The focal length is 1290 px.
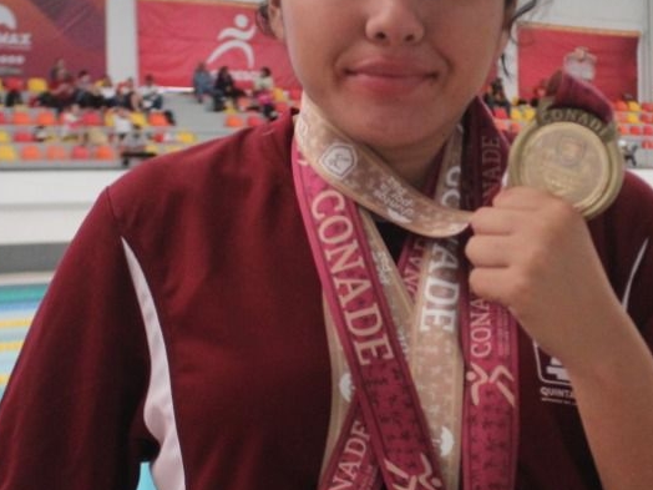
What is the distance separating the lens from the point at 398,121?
106 cm

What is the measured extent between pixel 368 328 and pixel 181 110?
57.2ft

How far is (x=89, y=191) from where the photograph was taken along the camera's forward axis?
50.3ft

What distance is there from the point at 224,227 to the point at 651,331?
14.4 inches

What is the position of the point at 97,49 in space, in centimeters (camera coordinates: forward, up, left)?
(1908, 281, 325)

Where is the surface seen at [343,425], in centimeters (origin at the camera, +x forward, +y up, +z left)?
(100, -14, -1)

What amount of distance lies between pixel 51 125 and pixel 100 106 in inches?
44.7

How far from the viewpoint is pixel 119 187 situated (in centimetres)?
106

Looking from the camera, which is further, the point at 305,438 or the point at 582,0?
the point at 582,0

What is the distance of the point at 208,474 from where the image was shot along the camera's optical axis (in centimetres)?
100

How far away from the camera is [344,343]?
1011 millimetres

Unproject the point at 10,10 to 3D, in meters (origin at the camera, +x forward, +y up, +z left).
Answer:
(18.29, 3.20, 4.27)

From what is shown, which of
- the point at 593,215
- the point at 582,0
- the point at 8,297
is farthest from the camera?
the point at 582,0

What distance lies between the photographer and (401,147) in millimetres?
1095

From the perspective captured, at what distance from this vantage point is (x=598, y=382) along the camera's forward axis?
3.06 feet

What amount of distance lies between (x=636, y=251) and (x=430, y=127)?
201 millimetres

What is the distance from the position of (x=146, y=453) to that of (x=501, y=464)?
30cm

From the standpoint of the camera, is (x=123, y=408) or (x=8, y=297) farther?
(x=8, y=297)

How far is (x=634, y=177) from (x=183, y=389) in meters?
0.44

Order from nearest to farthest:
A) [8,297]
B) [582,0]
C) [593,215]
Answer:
[593,215], [8,297], [582,0]

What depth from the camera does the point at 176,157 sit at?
3.64 ft

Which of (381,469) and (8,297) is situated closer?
(381,469)

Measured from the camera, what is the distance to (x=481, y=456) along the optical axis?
100 centimetres
